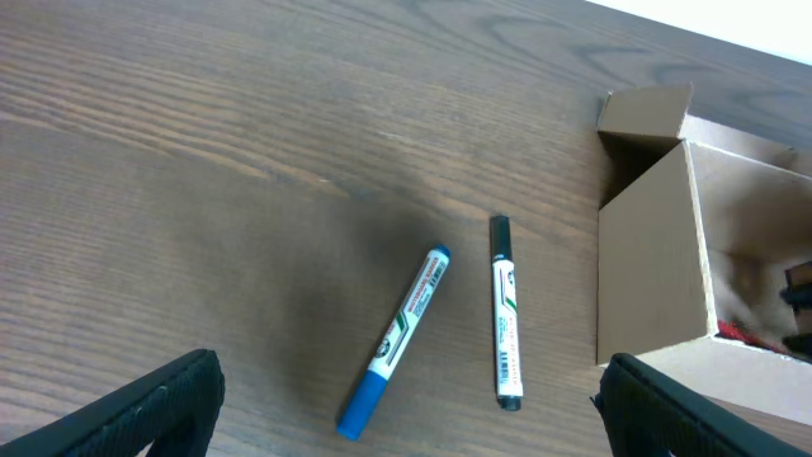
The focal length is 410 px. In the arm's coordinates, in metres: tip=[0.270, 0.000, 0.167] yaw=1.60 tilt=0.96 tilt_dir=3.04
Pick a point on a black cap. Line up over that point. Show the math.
Black cap: pixel (500, 222)
Spot straight below the gripper: (351, 419)
Error right in the picture ≈ 0.105 m
Error up in the picture ≈ 0.142 m
Picture right, in the arm's axes = (cos(yaw), sin(yaw)) = (cos(1.60), sin(1.60)) = (-0.029, 1.000)
Picture up, in the arm's axes = (-sin(yaw), cos(yaw)) = (-1.000, -0.029)
Move = error right * picture right + error up * picture up = 0.105 * (-0.029, 1.000) + 0.142 * (-1.000, -0.029) = (-0.145, 0.101) m
Target = tip + move = (0.270, 0.000) + (-0.145, 0.101) = (0.125, 0.101) m
Distance to move = sqrt((-0.145)^2 + 0.101^2) = 0.177 m
Already lined up (within 0.02 m)? 0.177 >= 0.02, so no
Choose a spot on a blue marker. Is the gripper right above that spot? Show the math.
Blue marker: pixel (412, 309)
Spot straight below the gripper: (351, 419)
Error right in the picture ≈ 0.035 m
Error up in the picture ≈ 0.067 m
Picture right, in the arm's axes = (cos(yaw), sin(yaw)) = (cos(1.60), sin(1.60)) = (-0.029, 1.000)
Picture up, in the arm's axes = (-sin(yaw), cos(yaw)) = (-1.000, -0.029)
Move = error right * picture right + error up * picture up = 0.035 * (-0.029, 1.000) + 0.067 * (-1.000, -0.029) = (-0.068, 0.033) m
Target = tip + move = (0.270, 0.000) + (-0.068, 0.033) = (0.202, 0.033) m
Distance to move = sqrt((-0.068)^2 + 0.033^2) = 0.076 m
Lined up (within 0.02 m)? 0.076 >= 0.02, so no
